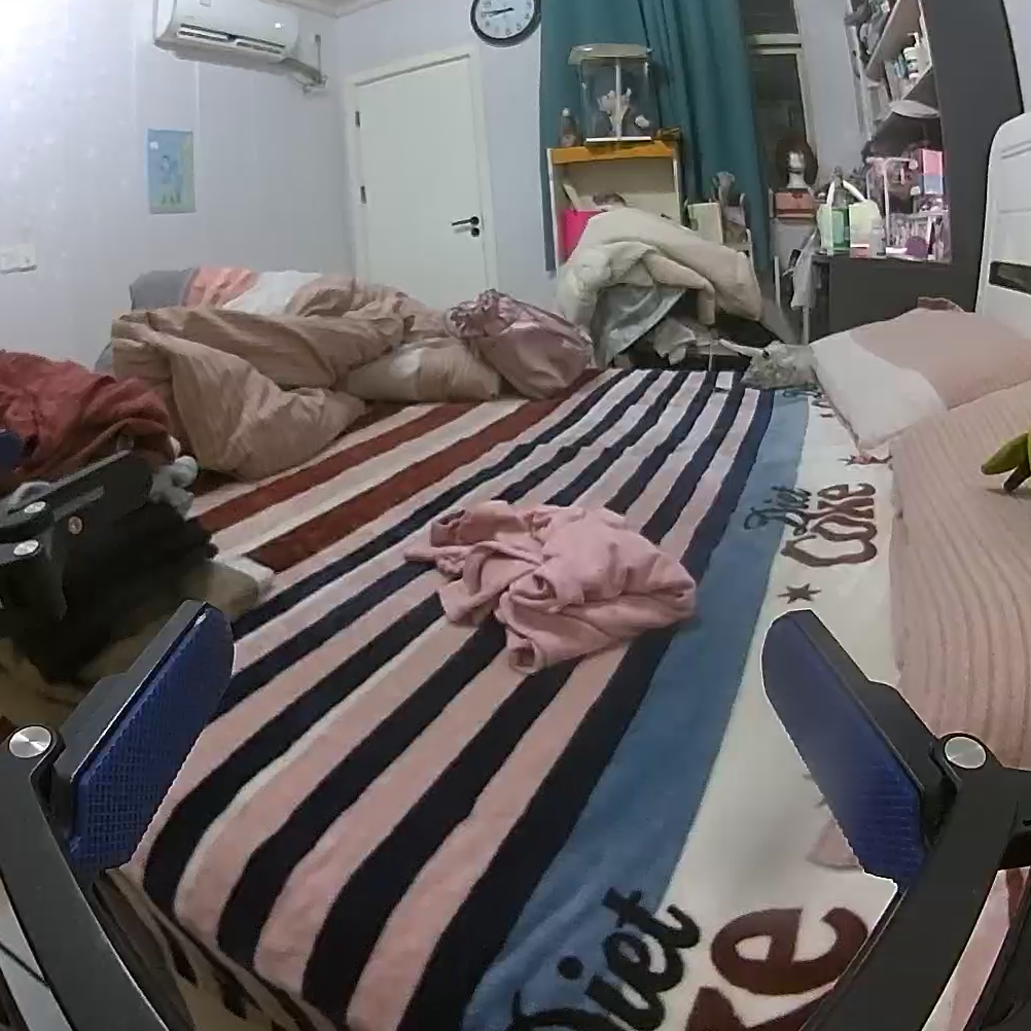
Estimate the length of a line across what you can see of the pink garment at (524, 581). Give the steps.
Actual span ≈ 19.7 cm
Endpoints: (444, 607), (650, 542)
Apparent span = √((650 - 444)² + (607 - 542)²) = 216 px
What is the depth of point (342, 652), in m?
0.511
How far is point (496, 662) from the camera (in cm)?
49.3
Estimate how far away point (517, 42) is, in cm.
315.0
